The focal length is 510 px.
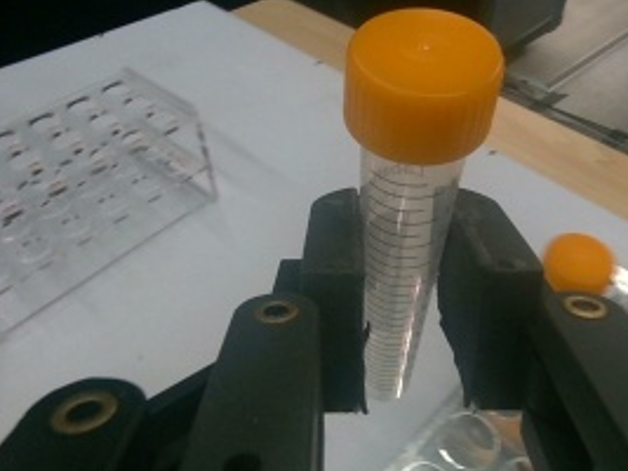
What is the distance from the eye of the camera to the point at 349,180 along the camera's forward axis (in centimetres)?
37.4

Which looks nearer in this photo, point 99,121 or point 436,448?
point 436,448

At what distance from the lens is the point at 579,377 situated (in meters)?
0.058

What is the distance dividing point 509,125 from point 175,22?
14.43 inches

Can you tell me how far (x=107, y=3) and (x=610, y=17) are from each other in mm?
2115

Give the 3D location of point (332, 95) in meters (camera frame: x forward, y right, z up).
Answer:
(0.454, 0.018, 0.124)

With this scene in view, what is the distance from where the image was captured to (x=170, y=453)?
0.066 m

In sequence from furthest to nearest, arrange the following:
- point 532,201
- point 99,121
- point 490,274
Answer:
point 532,201, point 99,121, point 490,274

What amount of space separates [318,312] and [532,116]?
0.448 meters

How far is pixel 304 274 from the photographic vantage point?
0.076 meters

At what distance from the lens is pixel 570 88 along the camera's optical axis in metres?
1.724

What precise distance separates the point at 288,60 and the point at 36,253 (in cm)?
30.3

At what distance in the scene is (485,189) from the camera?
35.8 centimetres

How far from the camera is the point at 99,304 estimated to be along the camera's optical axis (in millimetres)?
310

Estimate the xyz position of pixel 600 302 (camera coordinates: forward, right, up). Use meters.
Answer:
(0.071, 0.042, -0.010)

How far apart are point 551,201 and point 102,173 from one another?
0.947 feet

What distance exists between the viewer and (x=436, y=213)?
3.09 inches

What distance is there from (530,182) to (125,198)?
273 millimetres

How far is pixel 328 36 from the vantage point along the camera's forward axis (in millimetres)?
575

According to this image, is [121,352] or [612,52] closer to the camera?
[121,352]

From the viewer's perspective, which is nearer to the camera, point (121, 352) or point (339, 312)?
point (339, 312)

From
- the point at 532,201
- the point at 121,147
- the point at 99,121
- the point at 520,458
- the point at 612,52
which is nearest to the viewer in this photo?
the point at 520,458

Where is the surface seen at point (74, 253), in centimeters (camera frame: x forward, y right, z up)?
(30.8, -13.7, -1.0)
